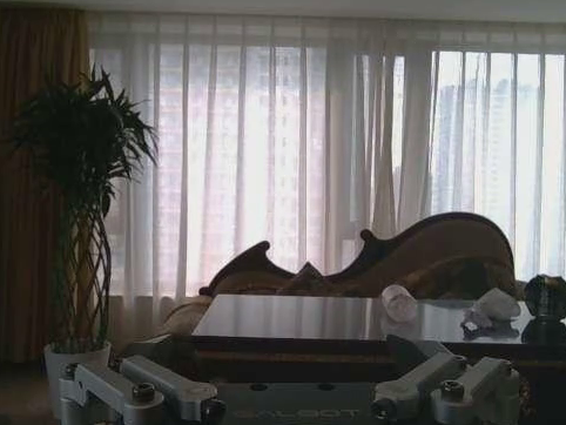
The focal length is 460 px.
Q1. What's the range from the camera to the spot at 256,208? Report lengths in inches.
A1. ~120.5 in

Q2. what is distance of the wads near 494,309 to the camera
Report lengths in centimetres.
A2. ~104.1 cm

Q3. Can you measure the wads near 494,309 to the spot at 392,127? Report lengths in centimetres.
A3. ~224.6 cm

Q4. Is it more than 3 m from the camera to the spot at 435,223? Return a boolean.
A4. false

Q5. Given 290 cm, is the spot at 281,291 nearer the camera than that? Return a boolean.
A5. true

